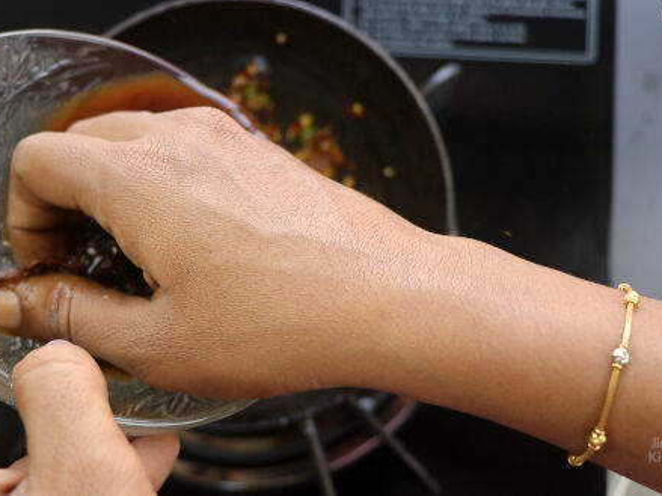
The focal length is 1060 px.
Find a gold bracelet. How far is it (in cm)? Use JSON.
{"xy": [612, 380], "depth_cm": 31.0}
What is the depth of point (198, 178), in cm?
31.3
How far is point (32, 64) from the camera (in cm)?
34.3
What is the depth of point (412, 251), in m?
0.315
